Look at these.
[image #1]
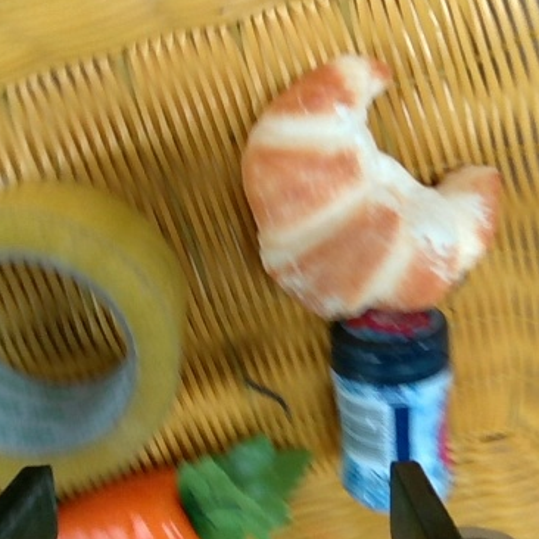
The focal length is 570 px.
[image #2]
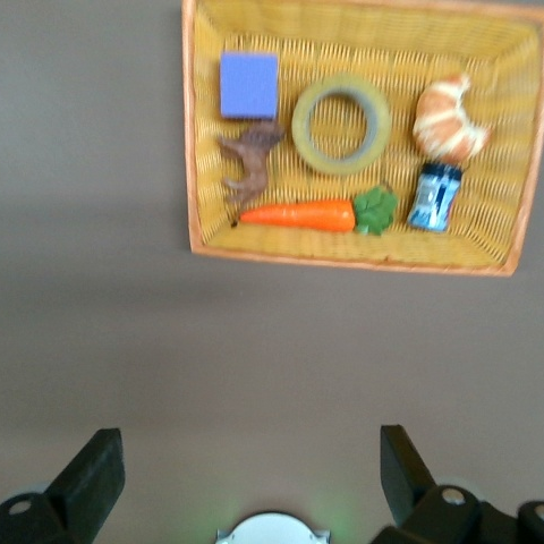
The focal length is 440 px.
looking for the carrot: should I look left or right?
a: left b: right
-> b
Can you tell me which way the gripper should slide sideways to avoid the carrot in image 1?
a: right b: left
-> a
